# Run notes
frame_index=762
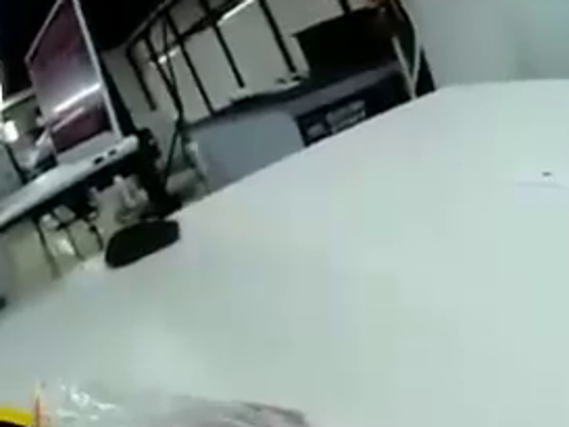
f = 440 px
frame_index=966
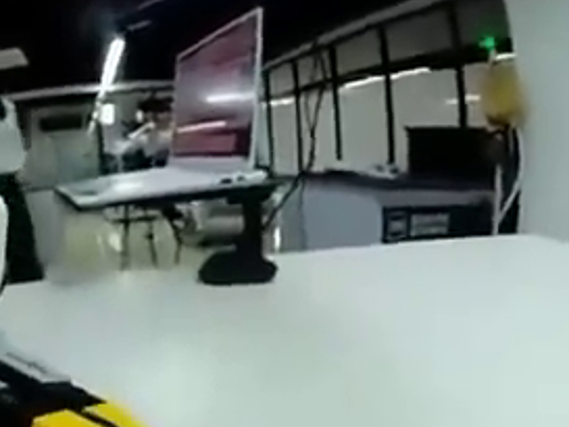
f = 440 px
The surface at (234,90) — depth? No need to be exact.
660 millimetres
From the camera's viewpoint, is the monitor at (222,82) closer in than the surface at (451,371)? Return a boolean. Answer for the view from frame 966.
false
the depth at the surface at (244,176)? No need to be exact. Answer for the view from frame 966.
611 millimetres
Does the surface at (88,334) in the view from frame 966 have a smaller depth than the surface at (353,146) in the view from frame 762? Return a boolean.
true
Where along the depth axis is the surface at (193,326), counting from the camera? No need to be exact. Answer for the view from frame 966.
403 millimetres
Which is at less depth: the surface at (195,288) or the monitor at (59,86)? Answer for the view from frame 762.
the surface at (195,288)
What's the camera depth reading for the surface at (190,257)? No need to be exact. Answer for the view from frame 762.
453 millimetres
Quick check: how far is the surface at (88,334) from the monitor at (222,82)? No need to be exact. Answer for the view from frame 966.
479 millimetres
